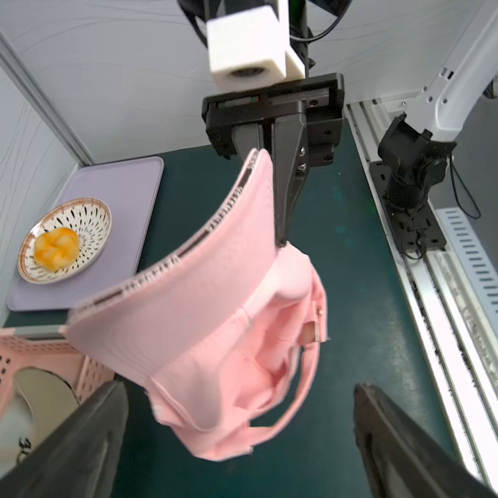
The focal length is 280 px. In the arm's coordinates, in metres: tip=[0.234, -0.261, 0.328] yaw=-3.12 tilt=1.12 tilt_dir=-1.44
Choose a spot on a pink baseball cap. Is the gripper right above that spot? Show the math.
Pink baseball cap: pixel (205, 327)
Where the gripper would land: (294, 444)
Error right in the image ≈ -0.025 m
Error up in the image ≈ 0.037 m
Image right, in the arm's axes = (cos(yaw), sin(yaw)) = (cos(-3.12), sin(-3.12)) = (-1.000, -0.022)
Image up, in the arm's axes = (-sin(yaw), cos(yaw)) = (0.022, -1.000)
Move = error right · image right + error up · image up = -0.025 · (-1.000, -0.022) + 0.037 · (0.022, -1.000) = (0.026, -0.036) m
Target = tip + move = (0.234, -0.261) + (0.026, -0.036) = (0.260, -0.297) m
Distance to move = √(0.026² + (-0.036)²) = 0.044 m
Lined up (within 0.02 m)? 0.044 ≥ 0.02, so no
